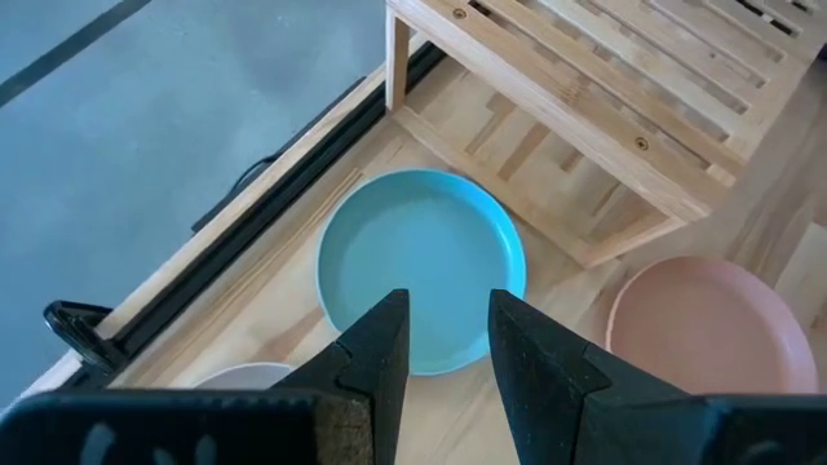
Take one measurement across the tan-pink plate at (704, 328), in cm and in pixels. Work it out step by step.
True size ≈ 17.8 cm
Edges: (609, 326), (797, 324)
Size in pixels = √((797 − 609)² + (326 − 324)²) = 188 px
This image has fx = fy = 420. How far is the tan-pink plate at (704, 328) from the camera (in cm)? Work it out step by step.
Depth = focal length × true size ÷ size in pixels = 420 × 17.8 ÷ 188 = 39.8 cm
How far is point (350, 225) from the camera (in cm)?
39.3
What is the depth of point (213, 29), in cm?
148.3
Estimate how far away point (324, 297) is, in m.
0.367
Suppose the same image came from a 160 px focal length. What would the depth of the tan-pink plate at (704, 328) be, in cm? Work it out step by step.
Depth = focal length × true size ÷ size in pixels = 160 × 17.8 ÷ 188 = 15.1 cm
